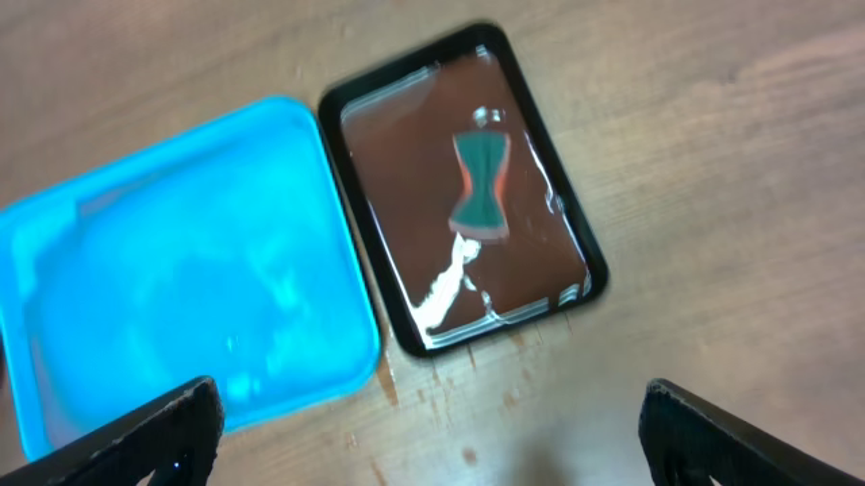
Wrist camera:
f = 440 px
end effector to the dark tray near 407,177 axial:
34.5 cm.
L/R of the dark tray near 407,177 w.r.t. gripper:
Left.
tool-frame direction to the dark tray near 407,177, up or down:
Down.
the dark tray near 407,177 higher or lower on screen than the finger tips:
Higher.
